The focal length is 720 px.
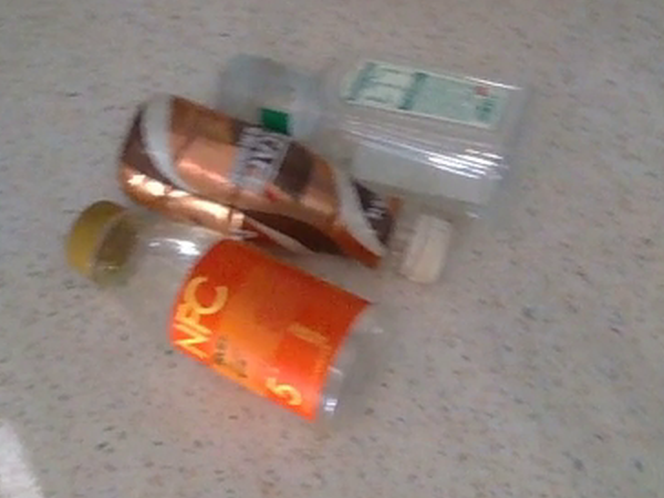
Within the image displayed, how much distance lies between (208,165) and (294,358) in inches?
3.99

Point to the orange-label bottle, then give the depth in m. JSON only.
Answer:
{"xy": [269, 336], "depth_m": 0.299}

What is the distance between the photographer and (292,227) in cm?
33.9

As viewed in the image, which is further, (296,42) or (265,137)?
(296,42)

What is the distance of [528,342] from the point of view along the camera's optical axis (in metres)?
0.354

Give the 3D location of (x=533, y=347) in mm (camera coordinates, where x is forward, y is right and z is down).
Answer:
(352, 97, 47)

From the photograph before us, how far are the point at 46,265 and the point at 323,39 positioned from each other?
8.11 inches

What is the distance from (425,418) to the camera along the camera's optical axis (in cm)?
34.3

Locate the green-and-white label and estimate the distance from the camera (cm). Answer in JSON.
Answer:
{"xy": [425, 93], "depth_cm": 33.5}

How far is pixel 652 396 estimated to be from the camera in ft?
1.120

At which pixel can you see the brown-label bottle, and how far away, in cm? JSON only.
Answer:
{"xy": [256, 185], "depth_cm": 33.2}

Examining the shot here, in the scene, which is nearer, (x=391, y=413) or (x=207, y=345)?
(x=207, y=345)

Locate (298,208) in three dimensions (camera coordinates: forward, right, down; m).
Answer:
(0.334, -0.016, -0.019)

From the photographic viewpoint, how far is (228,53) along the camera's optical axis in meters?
0.425

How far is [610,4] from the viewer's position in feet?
1.386

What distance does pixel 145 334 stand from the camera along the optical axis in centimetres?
36.4

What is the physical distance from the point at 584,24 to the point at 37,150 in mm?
330

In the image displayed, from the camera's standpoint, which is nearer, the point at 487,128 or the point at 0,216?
the point at 487,128

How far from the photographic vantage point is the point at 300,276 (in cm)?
31.7

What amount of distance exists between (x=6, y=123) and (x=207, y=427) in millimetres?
220
